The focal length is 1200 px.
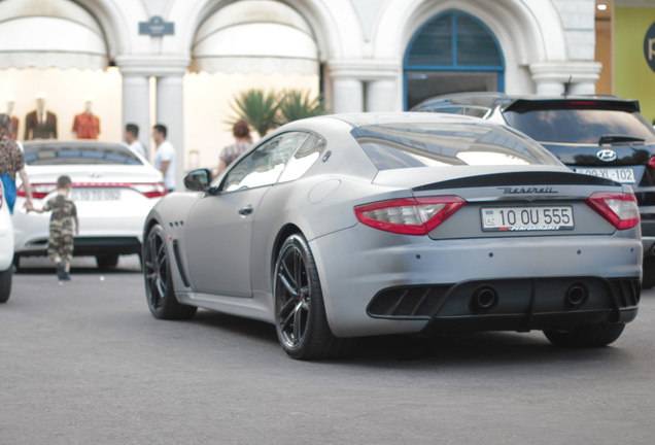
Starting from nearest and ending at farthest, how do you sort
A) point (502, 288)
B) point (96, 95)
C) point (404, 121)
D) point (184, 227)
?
1. point (502, 288)
2. point (404, 121)
3. point (184, 227)
4. point (96, 95)

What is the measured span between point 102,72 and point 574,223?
17229 mm

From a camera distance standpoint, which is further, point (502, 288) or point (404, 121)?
point (404, 121)

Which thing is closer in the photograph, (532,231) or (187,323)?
(532,231)

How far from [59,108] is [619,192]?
1717 cm

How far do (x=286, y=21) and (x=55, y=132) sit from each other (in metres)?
4.77

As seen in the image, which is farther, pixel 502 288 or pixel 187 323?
pixel 187 323

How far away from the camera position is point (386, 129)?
688 cm

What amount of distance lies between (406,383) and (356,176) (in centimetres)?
122

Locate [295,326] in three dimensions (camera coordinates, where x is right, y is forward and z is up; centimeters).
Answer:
(-18, 653, -56)

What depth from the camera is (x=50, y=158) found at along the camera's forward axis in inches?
544

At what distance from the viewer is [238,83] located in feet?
73.4

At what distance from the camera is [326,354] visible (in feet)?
21.1

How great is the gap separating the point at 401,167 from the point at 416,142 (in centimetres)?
34

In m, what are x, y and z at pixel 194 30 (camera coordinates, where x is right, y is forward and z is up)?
(-2.46, 22.09, 3.54)

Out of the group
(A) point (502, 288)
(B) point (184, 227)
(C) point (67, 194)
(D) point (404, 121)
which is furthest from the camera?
(C) point (67, 194)

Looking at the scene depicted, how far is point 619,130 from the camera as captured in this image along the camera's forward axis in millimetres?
10344

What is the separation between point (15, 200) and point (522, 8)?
13.7 m

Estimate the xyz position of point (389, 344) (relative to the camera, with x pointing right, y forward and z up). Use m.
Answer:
(0.37, 7.17, -0.73)

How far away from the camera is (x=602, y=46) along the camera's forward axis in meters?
25.5

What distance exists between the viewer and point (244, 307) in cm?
737

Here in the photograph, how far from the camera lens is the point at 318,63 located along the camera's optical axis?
23344 millimetres

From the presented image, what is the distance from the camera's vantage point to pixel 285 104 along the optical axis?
2078 cm
